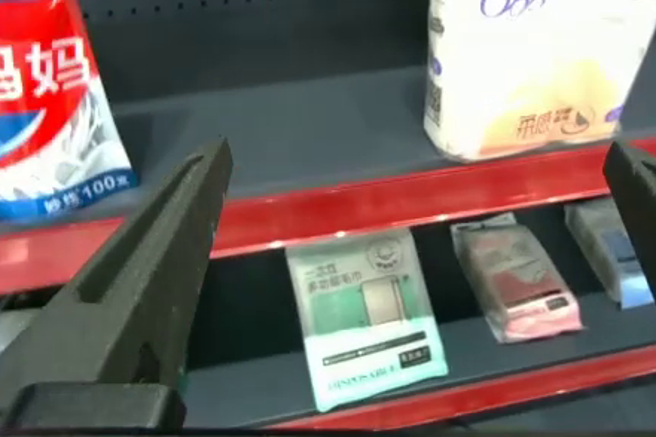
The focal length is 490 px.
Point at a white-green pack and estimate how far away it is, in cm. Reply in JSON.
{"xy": [366, 318], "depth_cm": 60.9}
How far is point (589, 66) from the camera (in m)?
0.32
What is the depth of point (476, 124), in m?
0.33
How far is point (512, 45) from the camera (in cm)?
29.8
